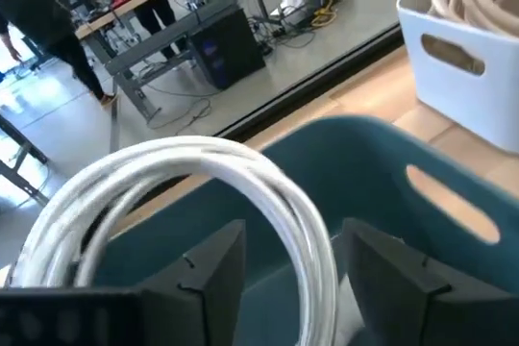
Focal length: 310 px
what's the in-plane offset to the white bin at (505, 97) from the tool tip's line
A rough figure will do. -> Right by 14 cm; up by 4 cm
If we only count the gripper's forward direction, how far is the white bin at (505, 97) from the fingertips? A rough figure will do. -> 11 cm
